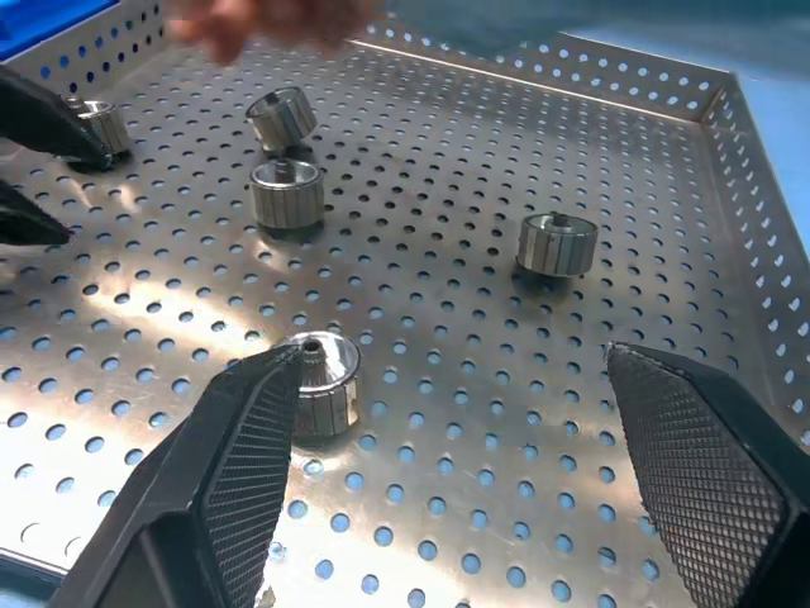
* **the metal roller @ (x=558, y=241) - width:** 3.5 cm
